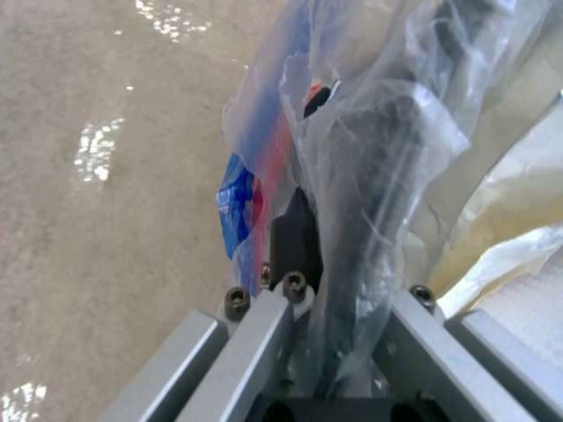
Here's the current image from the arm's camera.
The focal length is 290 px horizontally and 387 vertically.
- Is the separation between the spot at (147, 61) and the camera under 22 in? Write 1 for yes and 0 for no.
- 1
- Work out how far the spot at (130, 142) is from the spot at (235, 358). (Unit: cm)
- Approx. 40.6 cm.
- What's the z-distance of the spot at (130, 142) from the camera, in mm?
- Approx. 408 mm.
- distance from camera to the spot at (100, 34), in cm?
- Approx. 41.5 cm.
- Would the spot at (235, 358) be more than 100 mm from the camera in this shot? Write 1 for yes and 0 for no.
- 0
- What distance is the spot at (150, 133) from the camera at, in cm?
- Approx. 41.5 cm.
